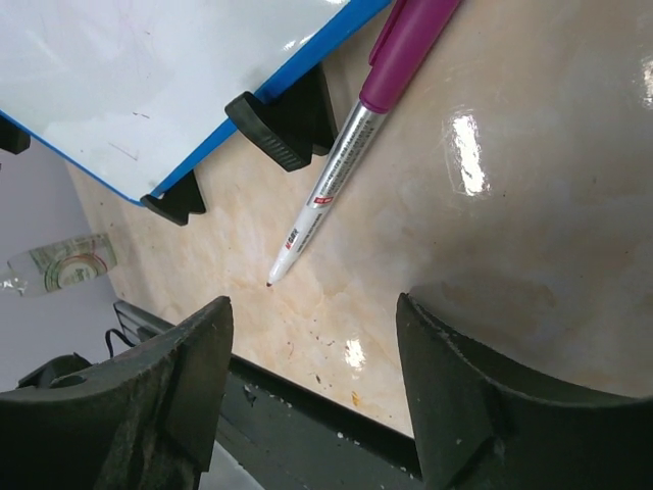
The spot at (126, 236) appears at a camera distance of 50 centimeters.
Of the pair the spot at (256, 221) and the spot at (191, 290), the one farther out is the spot at (191, 290).
The depth of the spot at (151, 29) is 13 centimeters.
From the lens, the spot at (284, 113) is about 13 centimeters away.
Between the spot at (77, 15) and the spot at (330, 414), the greater distance from the camera belongs to the spot at (330, 414).
